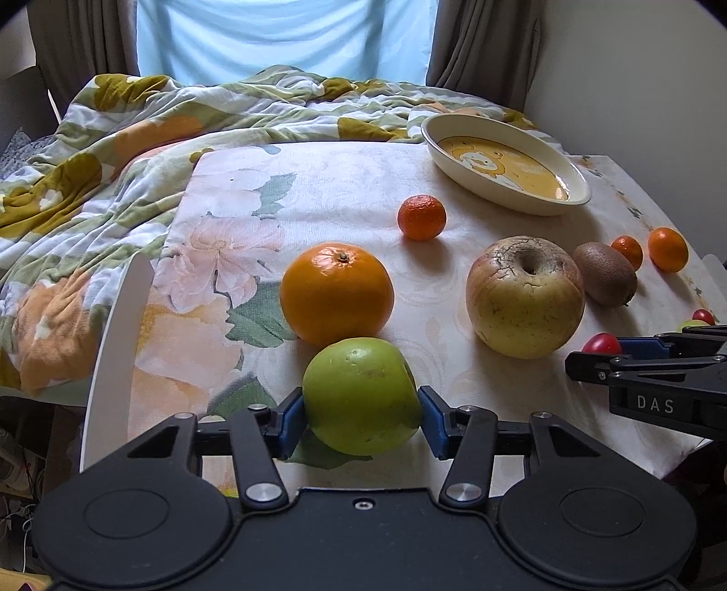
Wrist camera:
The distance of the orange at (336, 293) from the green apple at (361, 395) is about 6 centimeters.
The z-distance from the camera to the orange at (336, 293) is 16 centimeters.
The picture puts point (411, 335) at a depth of 20 centimeters.
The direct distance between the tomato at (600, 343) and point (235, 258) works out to 25 centimeters.
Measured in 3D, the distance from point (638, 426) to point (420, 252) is 20 centimeters.
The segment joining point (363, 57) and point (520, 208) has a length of 139 centimeters.
